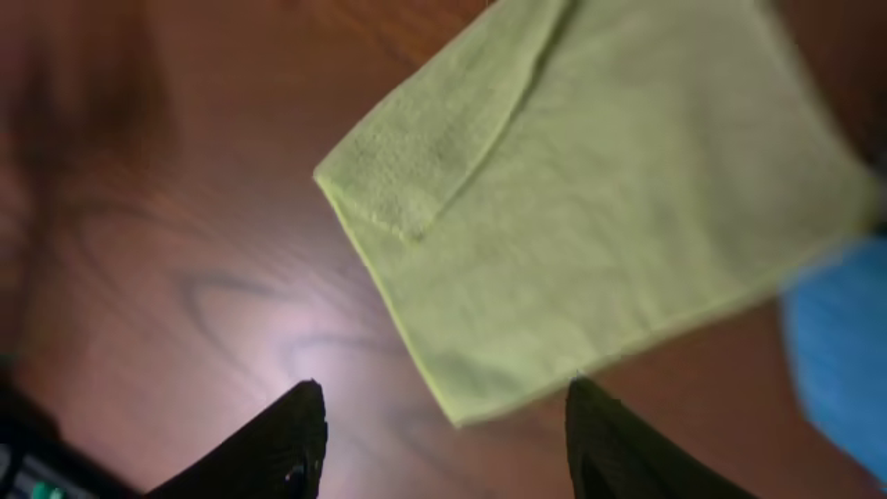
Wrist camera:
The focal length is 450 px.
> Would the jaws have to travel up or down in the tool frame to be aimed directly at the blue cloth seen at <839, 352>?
The gripper should go down.
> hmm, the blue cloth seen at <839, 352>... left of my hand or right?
From what I can see, right.
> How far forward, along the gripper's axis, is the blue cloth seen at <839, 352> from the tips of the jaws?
Something like 135 mm.
